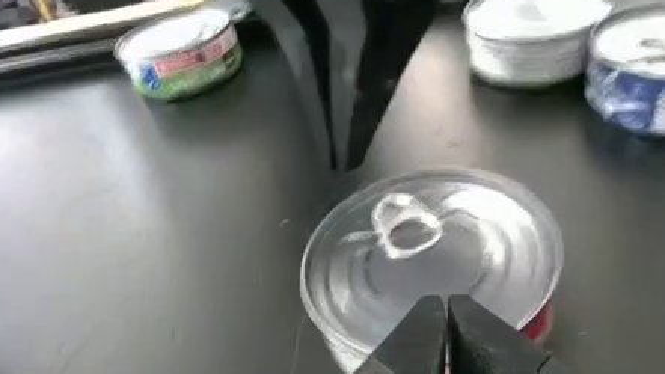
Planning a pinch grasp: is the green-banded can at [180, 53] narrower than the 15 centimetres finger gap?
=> Yes
